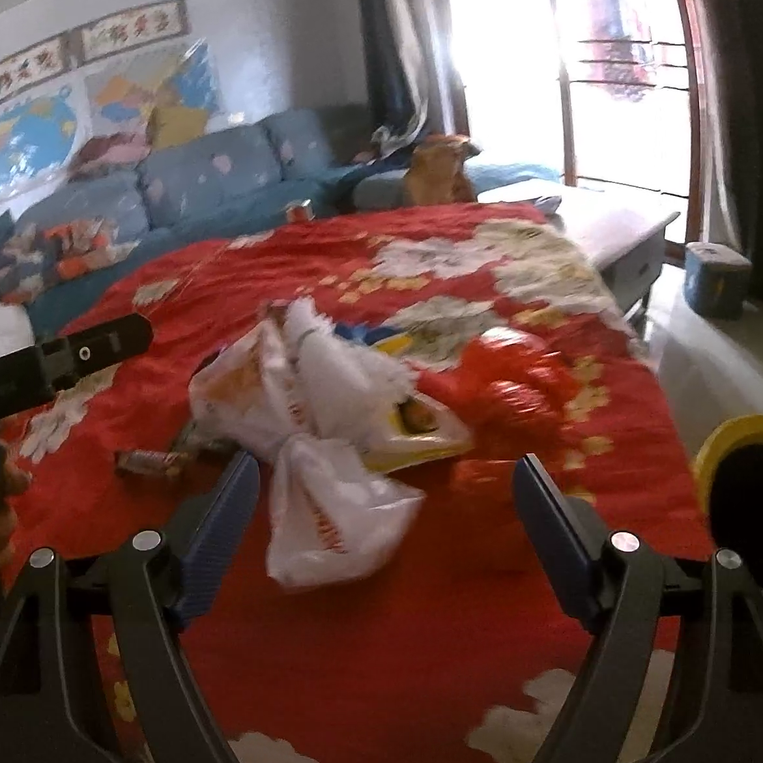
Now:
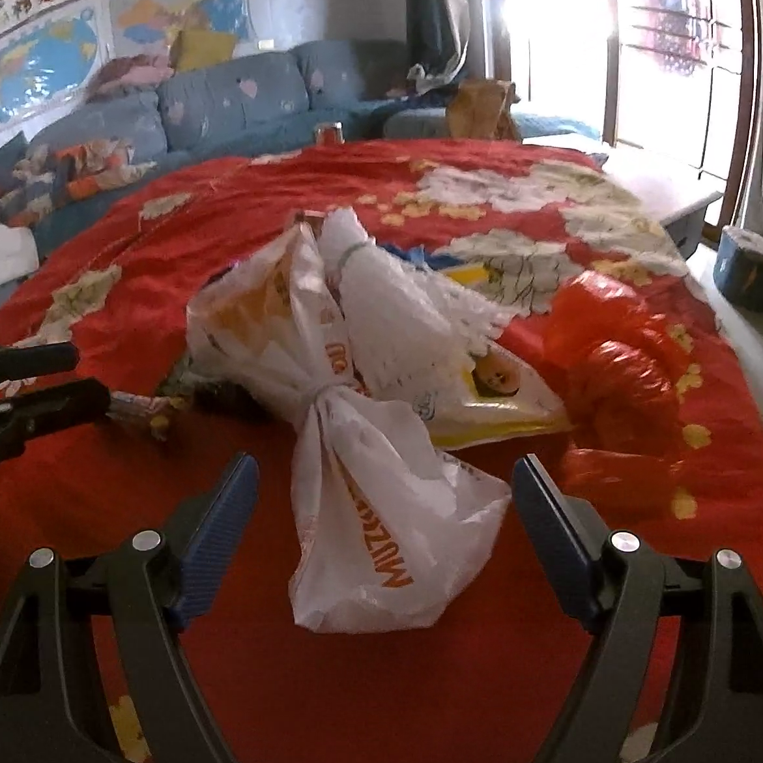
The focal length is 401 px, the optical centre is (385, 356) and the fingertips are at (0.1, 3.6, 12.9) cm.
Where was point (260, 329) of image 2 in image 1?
[243, 397]
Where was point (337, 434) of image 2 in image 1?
[297, 463]
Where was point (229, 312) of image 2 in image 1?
[220, 386]
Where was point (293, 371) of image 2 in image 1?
[267, 426]
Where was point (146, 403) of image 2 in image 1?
[161, 458]
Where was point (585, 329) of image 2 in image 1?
[482, 374]
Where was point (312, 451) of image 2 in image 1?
[281, 476]
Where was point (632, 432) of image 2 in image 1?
[510, 445]
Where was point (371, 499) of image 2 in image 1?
[318, 502]
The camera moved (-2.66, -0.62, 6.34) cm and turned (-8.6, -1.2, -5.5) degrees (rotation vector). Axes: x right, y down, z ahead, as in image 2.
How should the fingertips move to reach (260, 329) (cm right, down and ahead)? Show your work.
Match in image 1: (243, 397)
Lens distortion: small
Without the rotation = (243, 397) rotated by (8.6, 1.2, 5.5) degrees = (252, 323)
Shift in x = 252 − 260 = -8 px, too small to triangulate
Depth ≈ 15.5 cm
Right of the camera ≈ -5.0 cm
Down from the camera ≈ -1.1 cm
Offset = (right, down, depth) − fingertips = (-5.0, -1.1, 15.5) − (0.1, 3.6, 12.9) = (-5.1, -4.7, 2.6) cm
Between the fingers? no
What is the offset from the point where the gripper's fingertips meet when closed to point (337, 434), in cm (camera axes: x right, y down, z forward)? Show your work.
Match in image 1: (297, 463)
Lens distortion: too large to triangulate
Depth ≈ 12.5 cm
Right of the camera = (x − centre x) × depth ÷ focal length = (337 − 385) × 12.5 ÷ 401 = -1.5 cm
Down from the camera = (y − centre y) × depth ÷ focal length = (434 − 356) × 12.5 ÷ 401 = 2.4 cm
Offset = (right, down, depth) − fingertips = (-1.5, 2.4, 12.5) − (0.1, 3.6, 12.9) = (-1.6, -1.2, -0.4) cm
Between the fingers? maybe
